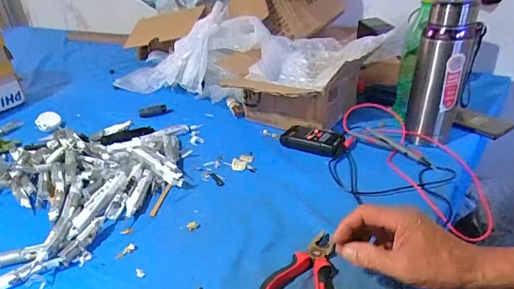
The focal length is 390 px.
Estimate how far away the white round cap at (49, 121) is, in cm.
92.6
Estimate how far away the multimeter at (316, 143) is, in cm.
73.6
